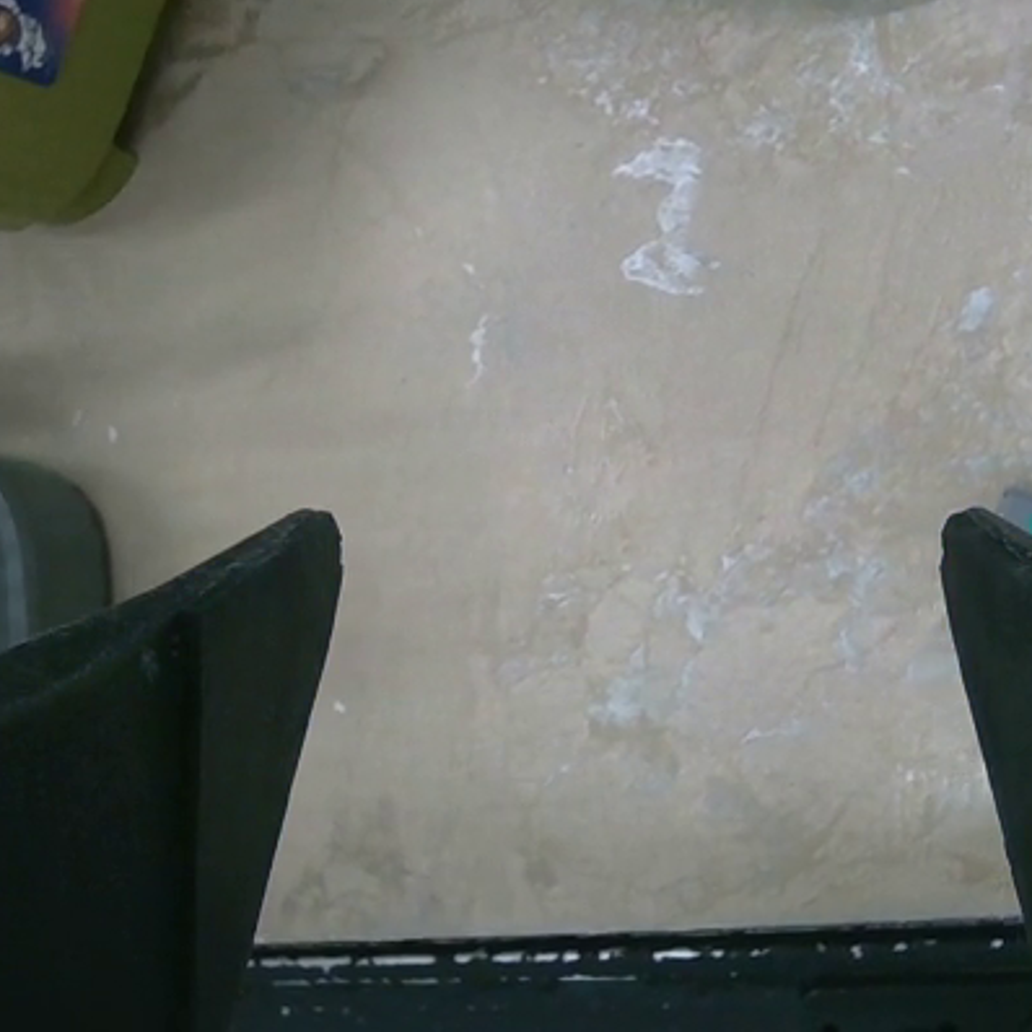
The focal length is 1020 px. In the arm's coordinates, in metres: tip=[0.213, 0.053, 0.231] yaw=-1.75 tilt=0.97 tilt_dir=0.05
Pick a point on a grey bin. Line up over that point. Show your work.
Grey bin: at (11, 563)
Where the gripper would land: (845, 488)
Gap right in the image ≈ -0.313 m
Gap up in the image ≈ -0.029 m
Image right, in the arm's axes = (cos(yaw), sin(yaw)) = (cos(-1.75), sin(-1.75)) = (-0.178, -0.984)
Image up, in the arm's axes = (-sin(yaw), cos(yaw)) = (0.984, -0.178)
Move = gap right × image right + gap up × image up = -0.313 × (-0.178, -0.984) + (-0.029) × (0.984, -0.178) = (0.027, 0.313) m
Target = tip + move = (0.213, 0.053) + (0.027, 0.313) = (0.240, 0.366) m
Length of the move = √(0.027² + 0.313²) = 0.314 m
Lined up to begin with (within 0.02 m)? 0.314 ≥ 0.02, so no
